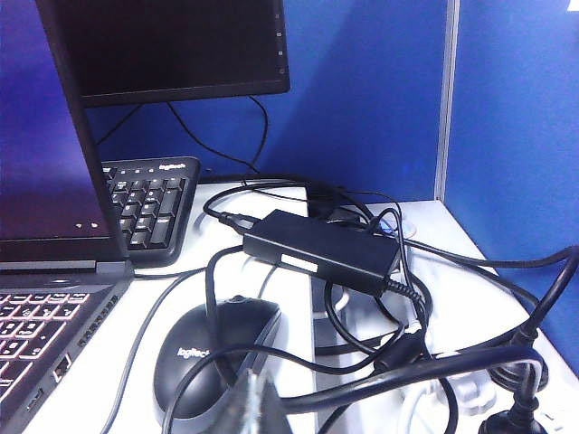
### If this photo were rotated 180 degrees, which would then sit nearer the bottom edge, the mouse at <187, 329> or the power brick at <321, 249>?
the power brick

### If someone pokes the right side of the power brick at <321, 249> from the camera's perspective, does it slide farther or closer with respect to the mouse at <187, 329>?
closer

### Numbering the items starting from the image's left edge, which gets number 1, the mouse at <187, 329> or the power brick at <321, 249>?
the mouse

